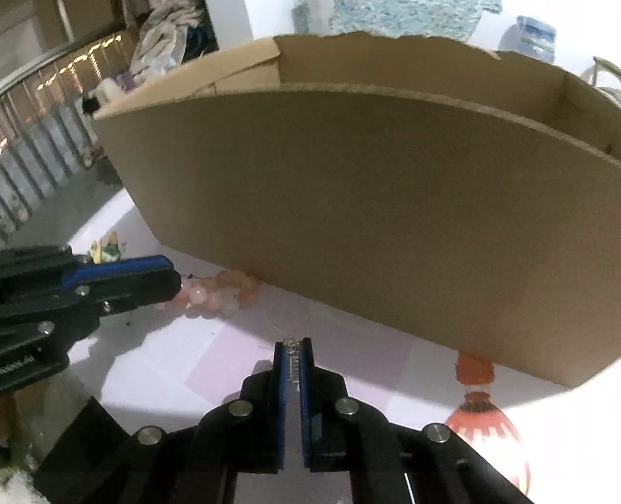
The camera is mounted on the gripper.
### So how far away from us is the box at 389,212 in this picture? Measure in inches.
3.4 in.

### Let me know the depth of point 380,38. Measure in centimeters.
20.9 cm.

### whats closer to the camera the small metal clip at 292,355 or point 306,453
Point 306,453.

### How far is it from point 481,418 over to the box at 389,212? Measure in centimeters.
10.1 cm.

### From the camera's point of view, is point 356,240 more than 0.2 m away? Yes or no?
No.

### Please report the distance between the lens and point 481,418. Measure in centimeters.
10.0 cm.

